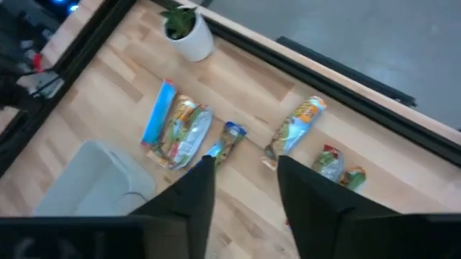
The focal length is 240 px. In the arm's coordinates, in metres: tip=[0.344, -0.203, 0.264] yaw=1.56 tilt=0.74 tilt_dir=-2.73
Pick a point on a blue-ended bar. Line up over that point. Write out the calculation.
Blue-ended bar: at (225, 141)
Where the gripper would land: (300, 190)
Gap right in the picture ≈ -0.111 m
Gap up in the picture ≈ 0.079 m
Picture right, in the arm's axes = (cos(yaw), sin(yaw)) = (cos(1.56), sin(1.56)) = (0.011, 1.000)
Picture up, in the arm's axes = (-sin(yaw), cos(yaw)) = (-1.000, 0.011)
Move = gap right * picture right + gap up * picture up = -0.111 * (0.011, 1.000) + 0.079 * (-1.000, 0.011) = (-0.080, -0.110) m
Target = tip + move = (0.344, -0.203) + (-0.080, -0.110) = (0.264, -0.313) m
Distance to move = sqrt((-0.080)^2 + (-0.110)^2) = 0.136 m
Lined up before the move (within 0.02 m)? 0.136 >= 0.02, so no
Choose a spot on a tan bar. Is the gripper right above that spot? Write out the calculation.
Tan bar: at (297, 126)
Where the gripper would land: (300, 190)
Gap right in the picture ≈ 0.005 m
Gap up in the picture ≈ 0.095 m
Picture right, in the arm's axes = (cos(yaw), sin(yaw)) = (cos(1.56), sin(1.56)) = (0.011, 1.000)
Picture up, in the arm's axes = (-sin(yaw), cos(yaw)) = (-1.000, 0.011)
Move = gap right * picture right + gap up * picture up = 0.005 * (0.011, 1.000) + 0.095 * (-1.000, 0.011) = (-0.095, 0.006) m
Target = tip + move = (0.344, -0.203) + (-0.095, 0.006) = (0.249, -0.197) m
Distance to move = sqrt((-0.095)^2 + 0.006^2) = 0.095 m
Lined up (within 0.02 m)? 0.095 >= 0.02, so no
